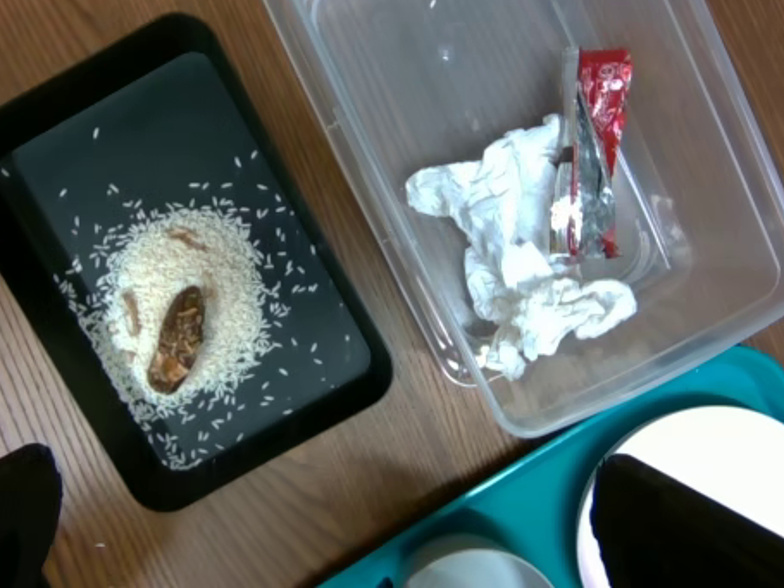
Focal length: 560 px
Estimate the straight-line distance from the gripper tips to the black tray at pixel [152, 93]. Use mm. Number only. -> 335
